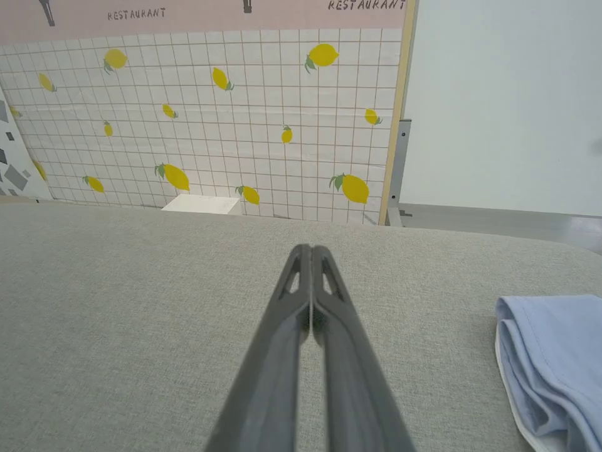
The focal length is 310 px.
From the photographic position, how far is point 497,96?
888 mm

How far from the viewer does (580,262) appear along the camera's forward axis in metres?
0.384

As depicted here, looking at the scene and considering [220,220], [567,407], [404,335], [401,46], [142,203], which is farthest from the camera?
[142,203]

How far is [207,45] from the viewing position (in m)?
0.803

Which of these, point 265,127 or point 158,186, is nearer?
point 265,127

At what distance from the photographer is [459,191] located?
41.46 inches

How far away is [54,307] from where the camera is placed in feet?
0.999

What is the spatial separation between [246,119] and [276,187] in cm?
22.0

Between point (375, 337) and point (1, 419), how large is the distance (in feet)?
0.969

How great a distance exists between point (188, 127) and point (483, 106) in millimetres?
885

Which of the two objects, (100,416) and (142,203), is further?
(142,203)

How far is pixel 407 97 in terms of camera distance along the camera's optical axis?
3.066 ft

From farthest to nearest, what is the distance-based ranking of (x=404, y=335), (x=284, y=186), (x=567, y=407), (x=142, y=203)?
(x=142, y=203), (x=284, y=186), (x=404, y=335), (x=567, y=407)

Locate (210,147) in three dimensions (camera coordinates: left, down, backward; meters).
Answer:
(0.277, -0.241, -0.952)

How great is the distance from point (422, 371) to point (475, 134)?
92.7 centimetres

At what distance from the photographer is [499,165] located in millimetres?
984

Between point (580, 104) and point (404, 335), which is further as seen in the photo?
point (580, 104)

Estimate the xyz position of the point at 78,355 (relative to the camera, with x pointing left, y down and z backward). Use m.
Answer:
(0.190, 0.110, -0.259)

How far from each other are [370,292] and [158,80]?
0.877 metres

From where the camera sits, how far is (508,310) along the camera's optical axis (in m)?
0.262

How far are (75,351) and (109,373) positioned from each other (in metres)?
0.045

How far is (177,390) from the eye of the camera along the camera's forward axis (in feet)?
0.765

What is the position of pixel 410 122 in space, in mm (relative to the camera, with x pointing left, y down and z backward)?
(-345, -324, -968)
